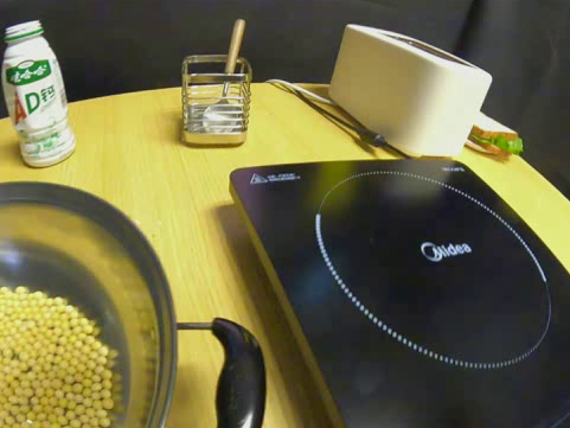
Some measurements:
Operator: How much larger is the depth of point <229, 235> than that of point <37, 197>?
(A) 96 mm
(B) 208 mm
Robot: (A) 96 mm
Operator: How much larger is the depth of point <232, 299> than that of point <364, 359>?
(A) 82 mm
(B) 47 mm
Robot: (A) 82 mm
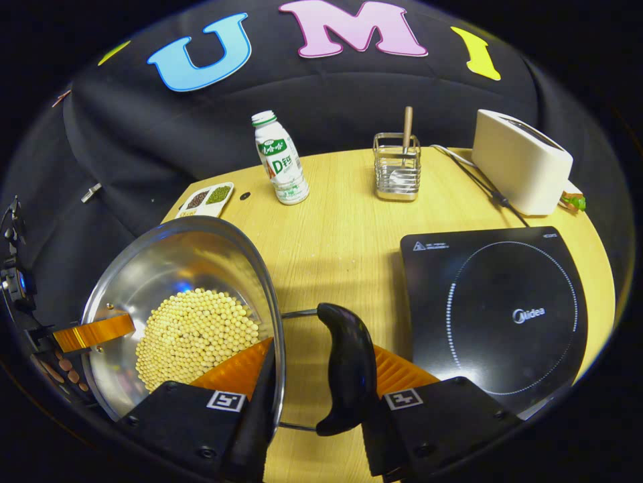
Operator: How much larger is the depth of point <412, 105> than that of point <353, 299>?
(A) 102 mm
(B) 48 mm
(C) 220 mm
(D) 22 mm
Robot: (C) 220 mm
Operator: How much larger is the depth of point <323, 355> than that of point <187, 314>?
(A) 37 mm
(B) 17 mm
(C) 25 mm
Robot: (A) 37 mm
